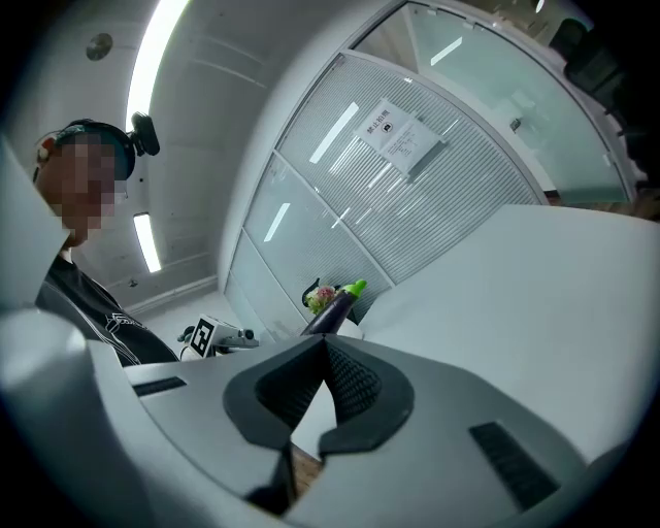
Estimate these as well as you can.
**Work out how far the surface at (202, 308) is from the camera's viewpoint.**
The depth is 2.91 m.

**Check: the surface at (265, 221) nearer than 1.3 m to camera? Write 1 for yes and 0 for no.**
0

**the depth at the surface at (386, 220)?**
Approximately 1.01 m.

**How do the surface at (226, 196) and the surface at (232, 142) compare, which is closer to the camera?**
The surface at (232, 142) is closer.

**How far apart, point to point, are the surface at (197, 302) and the surface at (337, 238)?**
I get 3.72 m.

**Find the distance between the surface at (197, 302) and the camera.**
That's 2.91 m.

**Guess how far the surface at (337, 238) is from the lens.**
That's 1.25 m.

**Straight-line distance, the surface at (226, 196) to the surface at (386, 220)?**
It's about 2.40 m.

